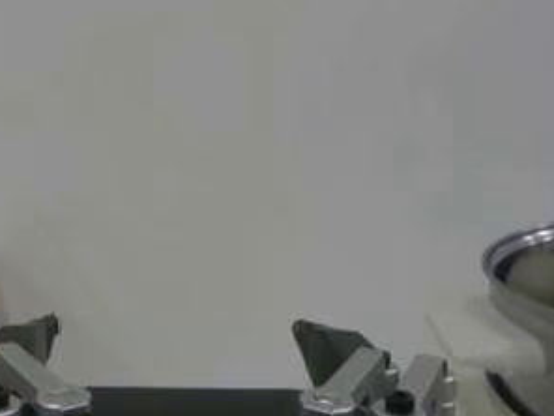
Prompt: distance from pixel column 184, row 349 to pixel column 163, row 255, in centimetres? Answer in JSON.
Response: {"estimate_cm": 11.4}

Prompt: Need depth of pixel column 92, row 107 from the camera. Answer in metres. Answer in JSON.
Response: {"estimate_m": 0.673}

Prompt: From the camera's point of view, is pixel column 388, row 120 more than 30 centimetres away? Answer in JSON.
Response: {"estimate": true}

